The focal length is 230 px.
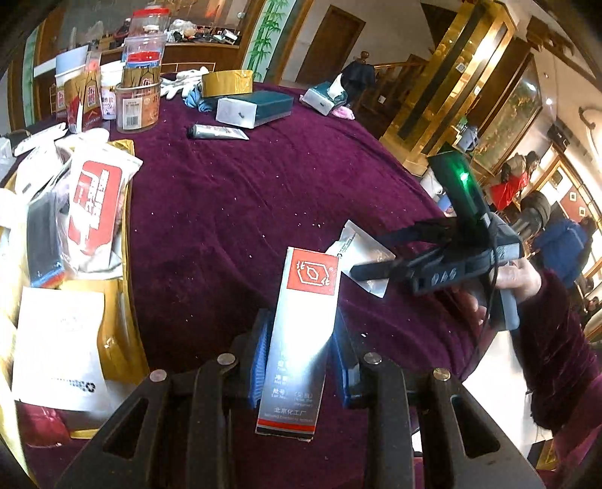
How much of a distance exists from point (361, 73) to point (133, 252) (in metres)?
3.25

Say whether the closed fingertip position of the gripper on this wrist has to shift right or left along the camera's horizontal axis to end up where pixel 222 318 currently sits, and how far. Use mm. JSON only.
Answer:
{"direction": "left", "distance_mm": 58}

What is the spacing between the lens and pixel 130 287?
0.14 metres

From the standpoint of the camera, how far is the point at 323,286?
111 millimetres

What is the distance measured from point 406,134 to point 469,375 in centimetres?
226.4

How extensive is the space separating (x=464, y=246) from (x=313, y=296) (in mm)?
149

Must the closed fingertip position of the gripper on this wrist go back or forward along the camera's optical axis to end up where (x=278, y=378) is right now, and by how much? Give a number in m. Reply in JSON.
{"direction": "back", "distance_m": 0.039}

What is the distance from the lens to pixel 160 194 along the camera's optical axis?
21.4 cm

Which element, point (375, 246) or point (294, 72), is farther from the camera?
point (294, 72)

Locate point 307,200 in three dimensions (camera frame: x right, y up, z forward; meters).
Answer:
(0.011, 0.069, 0.293)

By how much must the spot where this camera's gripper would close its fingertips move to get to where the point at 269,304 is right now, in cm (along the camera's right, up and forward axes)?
(-2.4, -0.7, 5.9)

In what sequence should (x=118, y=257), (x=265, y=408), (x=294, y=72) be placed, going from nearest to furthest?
(x=265, y=408) → (x=118, y=257) → (x=294, y=72)

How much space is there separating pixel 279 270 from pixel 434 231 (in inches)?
6.96

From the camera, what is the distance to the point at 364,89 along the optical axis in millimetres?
2451

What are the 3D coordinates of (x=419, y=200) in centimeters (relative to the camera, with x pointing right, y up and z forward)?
(25.9, 11.5, 44.0)

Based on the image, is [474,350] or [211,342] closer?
[211,342]

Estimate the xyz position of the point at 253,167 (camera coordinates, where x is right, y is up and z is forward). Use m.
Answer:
(-0.062, 0.118, 0.297)

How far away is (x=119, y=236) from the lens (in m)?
0.14

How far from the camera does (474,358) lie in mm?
236

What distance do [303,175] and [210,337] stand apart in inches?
10.19

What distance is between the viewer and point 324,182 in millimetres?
335

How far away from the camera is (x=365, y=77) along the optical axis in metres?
2.27

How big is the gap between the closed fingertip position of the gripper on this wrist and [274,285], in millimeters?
75

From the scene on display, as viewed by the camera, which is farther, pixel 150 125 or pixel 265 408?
pixel 150 125

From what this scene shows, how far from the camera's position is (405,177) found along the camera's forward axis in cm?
47.7

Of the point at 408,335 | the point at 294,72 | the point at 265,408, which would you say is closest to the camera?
the point at 265,408

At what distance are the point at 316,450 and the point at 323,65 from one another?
509.7cm
